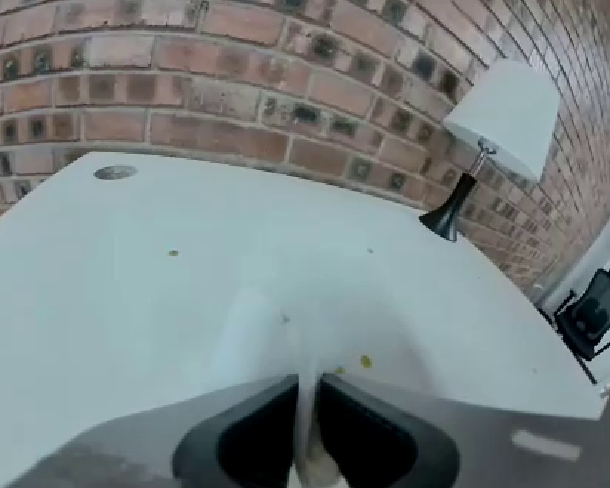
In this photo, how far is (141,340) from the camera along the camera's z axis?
0.105 meters

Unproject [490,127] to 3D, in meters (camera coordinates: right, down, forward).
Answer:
(0.294, -0.192, 0.280)

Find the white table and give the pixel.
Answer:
(46, 306)

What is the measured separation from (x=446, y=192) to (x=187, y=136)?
0.611 meters

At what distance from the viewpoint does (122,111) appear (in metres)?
0.278

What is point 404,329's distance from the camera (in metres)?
0.178

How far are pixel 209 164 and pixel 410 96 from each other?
398mm

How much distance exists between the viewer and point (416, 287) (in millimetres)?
236

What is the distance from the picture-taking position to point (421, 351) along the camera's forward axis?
0.161 metres

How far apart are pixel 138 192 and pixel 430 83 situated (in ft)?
1.739

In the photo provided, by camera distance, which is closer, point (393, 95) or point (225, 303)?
point (225, 303)

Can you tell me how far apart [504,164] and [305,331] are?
0.552m

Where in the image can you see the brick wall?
(268, 27)

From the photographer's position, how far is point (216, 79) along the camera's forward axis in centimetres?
29.8

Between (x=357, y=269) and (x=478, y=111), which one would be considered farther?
(x=478, y=111)

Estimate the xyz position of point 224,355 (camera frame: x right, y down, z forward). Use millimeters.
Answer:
(-48, 66, 119)

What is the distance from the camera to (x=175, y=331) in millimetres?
118

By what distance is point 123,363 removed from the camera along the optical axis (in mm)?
91

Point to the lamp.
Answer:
[499,130]

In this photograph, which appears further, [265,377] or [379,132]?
[379,132]
